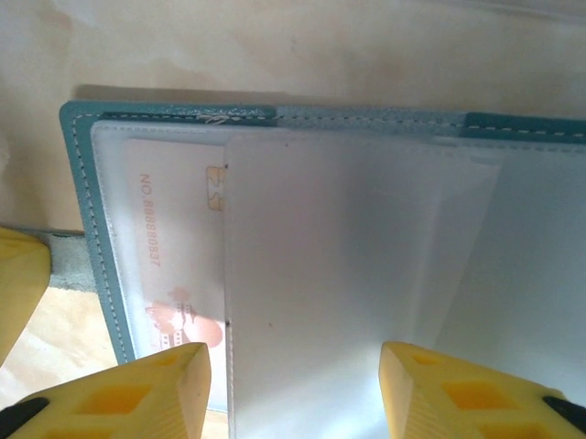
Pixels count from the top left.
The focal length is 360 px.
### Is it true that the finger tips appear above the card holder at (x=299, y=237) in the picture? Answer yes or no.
no

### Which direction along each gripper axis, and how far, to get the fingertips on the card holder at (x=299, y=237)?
right by 0.1 cm; up by 2.9 cm; forward by 1.3 cm

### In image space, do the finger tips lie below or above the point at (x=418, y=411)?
above

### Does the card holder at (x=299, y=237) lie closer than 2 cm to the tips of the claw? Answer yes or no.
no

